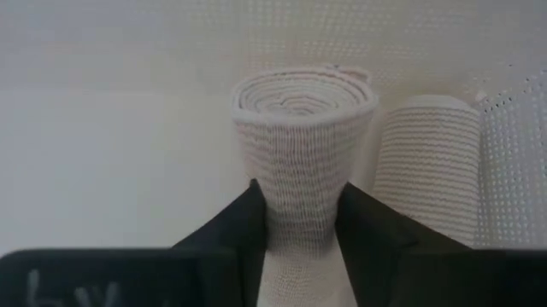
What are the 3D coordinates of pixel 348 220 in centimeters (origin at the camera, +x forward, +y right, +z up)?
(8.8, 2.4, -2.1)

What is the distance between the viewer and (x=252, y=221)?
0.08m

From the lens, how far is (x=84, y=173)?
16.5 cm

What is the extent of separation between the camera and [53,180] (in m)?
0.16

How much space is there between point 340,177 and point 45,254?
2.95 inches

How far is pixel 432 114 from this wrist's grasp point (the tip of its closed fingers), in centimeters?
7.7

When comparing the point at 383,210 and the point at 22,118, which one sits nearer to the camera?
the point at 383,210

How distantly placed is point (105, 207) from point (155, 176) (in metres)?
0.04

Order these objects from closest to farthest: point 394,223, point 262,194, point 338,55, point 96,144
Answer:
point 394,223
point 262,194
point 338,55
point 96,144

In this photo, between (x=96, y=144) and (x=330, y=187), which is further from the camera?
(x=96, y=144)

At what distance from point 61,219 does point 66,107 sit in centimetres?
6.8

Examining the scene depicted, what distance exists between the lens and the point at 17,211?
0.532 feet

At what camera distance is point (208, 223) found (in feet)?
0.24

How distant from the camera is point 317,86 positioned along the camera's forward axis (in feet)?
0.33

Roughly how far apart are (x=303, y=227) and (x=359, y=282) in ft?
0.08

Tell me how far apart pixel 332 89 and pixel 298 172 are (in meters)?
0.04

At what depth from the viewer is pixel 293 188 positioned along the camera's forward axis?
0.282 ft

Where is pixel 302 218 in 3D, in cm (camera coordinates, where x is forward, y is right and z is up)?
(9.1, 1.0, -2.1)

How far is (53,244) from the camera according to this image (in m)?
0.16

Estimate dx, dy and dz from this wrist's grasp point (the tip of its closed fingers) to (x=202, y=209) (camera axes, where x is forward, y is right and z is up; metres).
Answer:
(0.050, -0.051, -0.013)

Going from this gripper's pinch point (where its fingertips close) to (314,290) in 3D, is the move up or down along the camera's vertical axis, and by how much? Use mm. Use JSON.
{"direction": "down", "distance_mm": 39}

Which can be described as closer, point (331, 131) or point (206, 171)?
point (331, 131)

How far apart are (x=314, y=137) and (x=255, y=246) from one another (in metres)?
0.04

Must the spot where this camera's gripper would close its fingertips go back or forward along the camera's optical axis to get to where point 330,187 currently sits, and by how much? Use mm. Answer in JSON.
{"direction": "back", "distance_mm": 21}

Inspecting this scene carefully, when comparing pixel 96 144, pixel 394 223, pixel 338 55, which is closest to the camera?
pixel 394 223

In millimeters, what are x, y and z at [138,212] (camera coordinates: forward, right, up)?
(160, -78, -34)

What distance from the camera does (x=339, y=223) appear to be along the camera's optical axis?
0.311 feet
